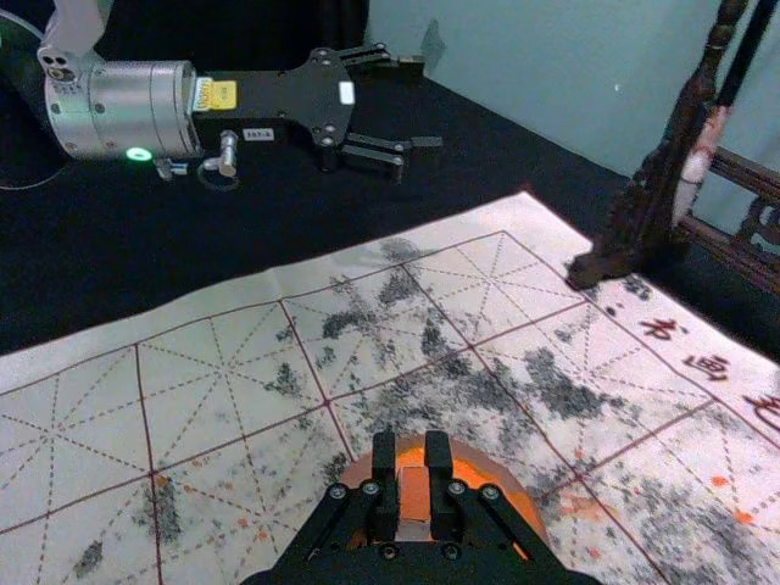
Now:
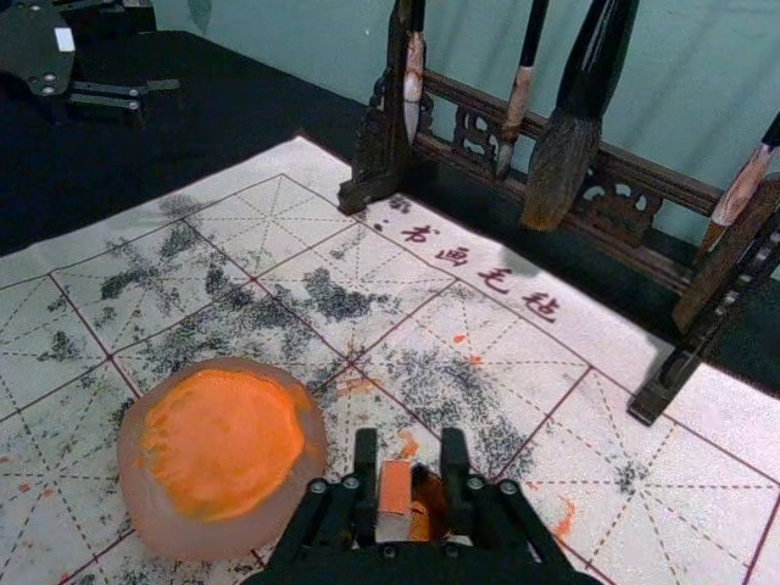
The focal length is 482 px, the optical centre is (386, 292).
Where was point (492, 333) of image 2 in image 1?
[768, 485]
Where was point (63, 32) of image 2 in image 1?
[346, 86]
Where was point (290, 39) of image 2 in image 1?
[522, 88]
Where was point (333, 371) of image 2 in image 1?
[556, 480]
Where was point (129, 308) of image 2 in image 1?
[347, 353]
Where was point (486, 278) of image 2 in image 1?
[756, 406]
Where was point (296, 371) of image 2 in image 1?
[514, 469]
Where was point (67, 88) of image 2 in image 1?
[343, 139]
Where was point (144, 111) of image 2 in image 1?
[406, 167]
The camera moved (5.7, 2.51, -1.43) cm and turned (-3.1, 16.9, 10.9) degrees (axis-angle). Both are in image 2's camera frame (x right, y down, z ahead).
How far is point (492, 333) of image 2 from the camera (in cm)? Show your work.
Match in image 1: (768, 485)
Lens distortion: small
Without the rotation = (768, 485) rotated by (3.1, -16.9, -10.9) degrees = (593, 377)
Disparity in x = 593 - 492 = 101 px
Pixels from centre = 593 - 386 = 207 px
Depth = (focal length · move right - pixels from centre · move ahead) / disparity = (482 · 5.7 - 207 · (-1.43)) / 101 = (2747.4 - (-296.01)) / 101 = 3043.41 / 101 = 30.1 cm
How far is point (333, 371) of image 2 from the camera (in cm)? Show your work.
Match in image 1: (556, 480)
Lens distortion: small
Without the rotation = (556, 480) rotated by (3.1, -16.9, -10.9) degrees = (433, 420)
Disparity in x = 433 - 333 = 100 px
Pixels from centre = 433 - 386 = 47 px
Depth = (focal length · move right - pixels from centre · move ahead) / disparity = (482 · 5.7 - 47 · (-1.43)) / 100 = (2747.4 - (-67.21)) / 100 = 2814.61 / 100 = 28.1 cm
